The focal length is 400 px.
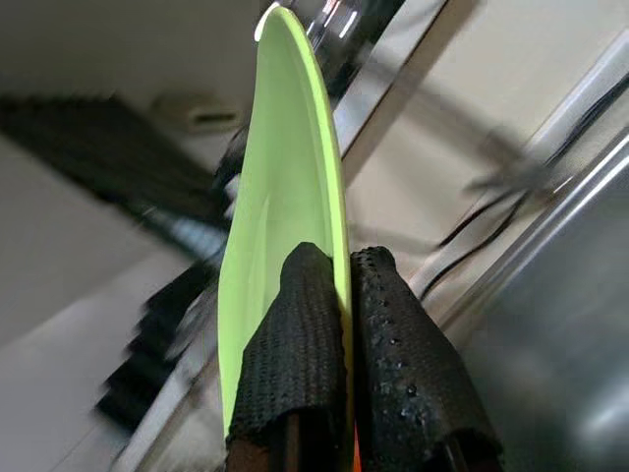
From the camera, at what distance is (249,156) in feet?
0.721

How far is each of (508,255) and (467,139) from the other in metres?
0.137

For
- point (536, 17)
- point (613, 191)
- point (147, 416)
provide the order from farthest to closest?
point (147, 416), point (536, 17), point (613, 191)

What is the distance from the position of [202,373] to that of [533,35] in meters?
0.624

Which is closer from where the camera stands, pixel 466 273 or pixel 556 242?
pixel 556 242

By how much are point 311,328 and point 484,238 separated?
0.434 meters

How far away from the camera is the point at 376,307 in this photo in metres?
0.069

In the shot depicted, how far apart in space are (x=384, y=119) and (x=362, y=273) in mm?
404

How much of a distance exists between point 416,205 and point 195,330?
34.3cm

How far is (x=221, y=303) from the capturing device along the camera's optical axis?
248 millimetres

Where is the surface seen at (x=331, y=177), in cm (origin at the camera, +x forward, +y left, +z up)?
(8.8, -0.4, 1.2)

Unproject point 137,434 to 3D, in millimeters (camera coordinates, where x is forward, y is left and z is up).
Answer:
(684, 312, -353)

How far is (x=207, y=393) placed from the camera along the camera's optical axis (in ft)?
2.111

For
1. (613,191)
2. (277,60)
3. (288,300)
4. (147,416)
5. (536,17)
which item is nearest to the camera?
(288,300)

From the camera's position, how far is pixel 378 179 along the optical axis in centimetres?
48.0

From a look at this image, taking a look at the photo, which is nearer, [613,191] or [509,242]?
[613,191]

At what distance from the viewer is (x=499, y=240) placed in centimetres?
43.7

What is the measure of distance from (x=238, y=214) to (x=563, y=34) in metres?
0.389

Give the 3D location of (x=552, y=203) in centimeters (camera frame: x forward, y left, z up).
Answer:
(38.8, -23.6, 2.9)

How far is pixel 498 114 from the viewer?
0.431 meters

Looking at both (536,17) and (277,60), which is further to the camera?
(536,17)

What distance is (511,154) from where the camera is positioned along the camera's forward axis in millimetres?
440

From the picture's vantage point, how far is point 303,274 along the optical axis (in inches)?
3.03
